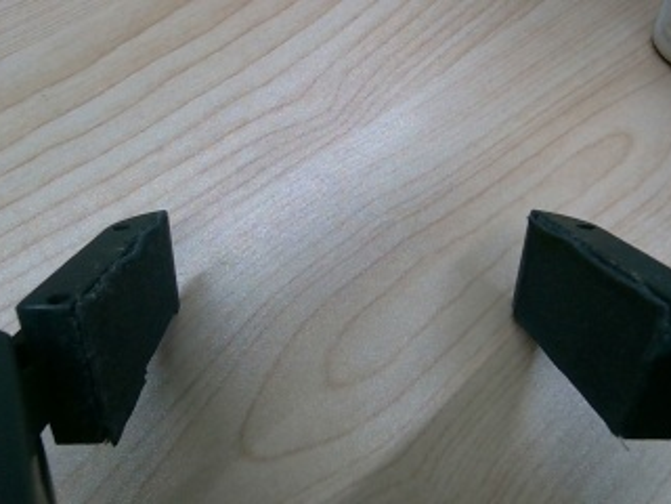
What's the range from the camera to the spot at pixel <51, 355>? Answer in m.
About 0.061 meters.
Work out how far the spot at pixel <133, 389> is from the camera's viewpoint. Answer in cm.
Approximately 7.3 centimeters.
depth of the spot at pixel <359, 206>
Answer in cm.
11.4 centimeters.
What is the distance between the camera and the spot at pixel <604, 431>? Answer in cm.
9.4 centimeters, roughly.
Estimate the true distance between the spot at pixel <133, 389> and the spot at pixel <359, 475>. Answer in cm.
The distance is about 4.6 centimeters.
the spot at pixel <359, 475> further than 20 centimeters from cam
no
